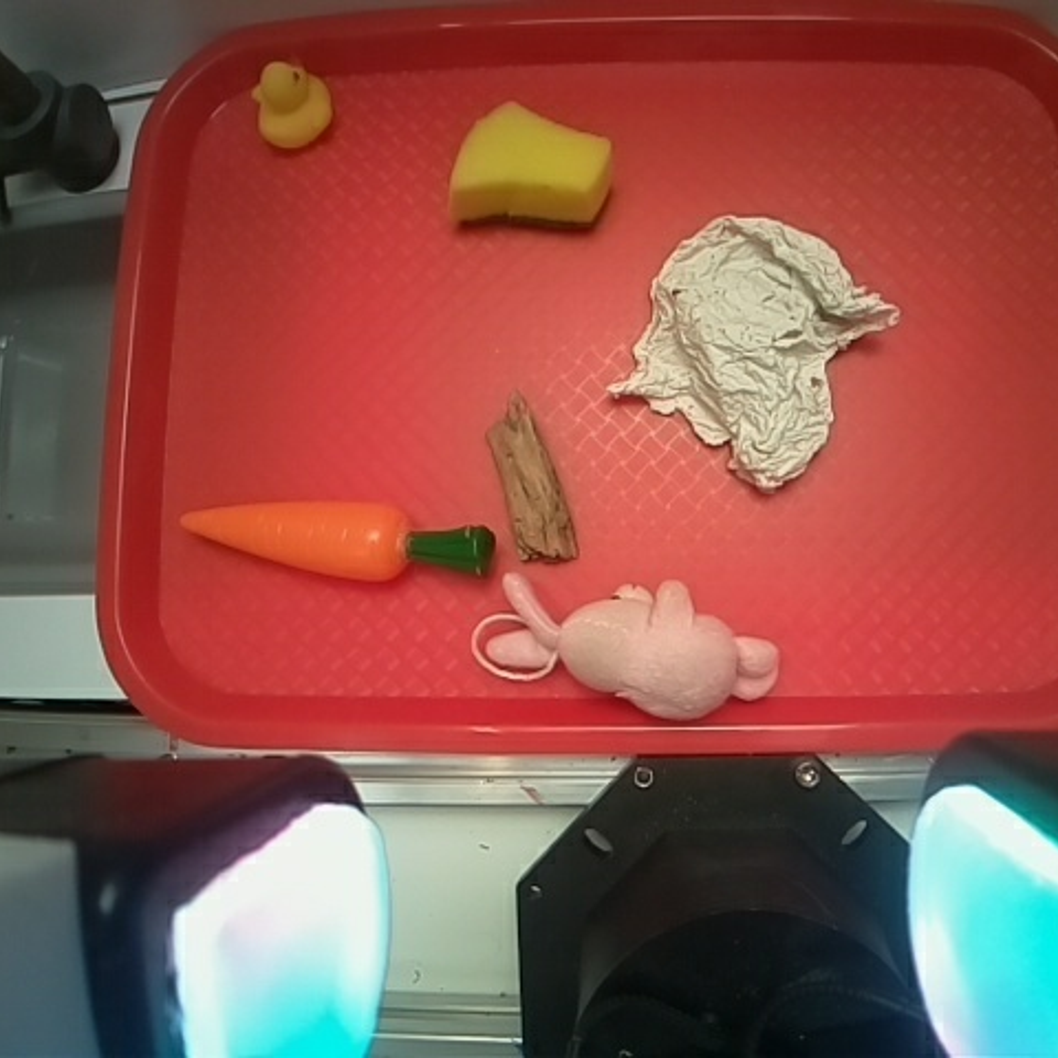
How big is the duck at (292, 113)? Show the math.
Actual size ≈ 3.5 cm
Opposite edges: (292, 65), (292, 148)
Apparent size = 148 − 65 = 83 px
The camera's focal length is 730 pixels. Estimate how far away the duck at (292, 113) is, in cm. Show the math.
Distance from the camera = focal length × actual size / apparent size = 730 × 3.5 / 83 = 30.8 cm
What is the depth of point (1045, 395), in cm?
28.3
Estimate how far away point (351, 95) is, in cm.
30.5
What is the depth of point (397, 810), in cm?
28.0
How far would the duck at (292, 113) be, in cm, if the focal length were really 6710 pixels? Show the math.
Distance from the camera = focal length × actual size / apparent size = 6710 × 3.5 / 83 = 283.0 cm
